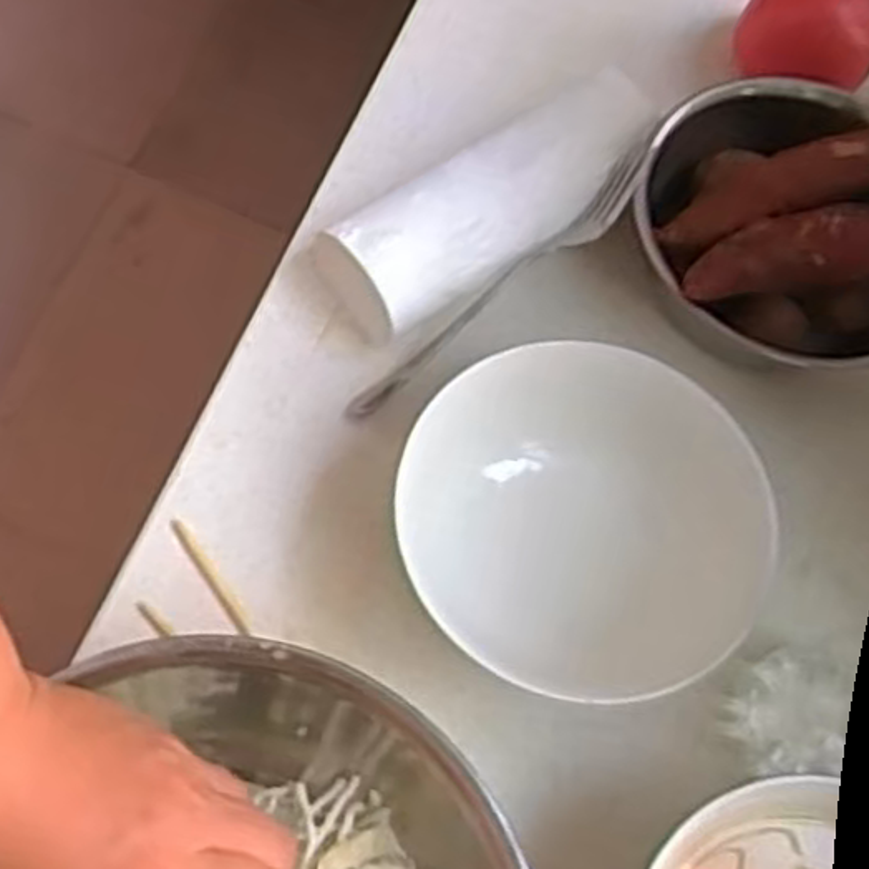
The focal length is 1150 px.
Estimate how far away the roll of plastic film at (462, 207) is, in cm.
56.5
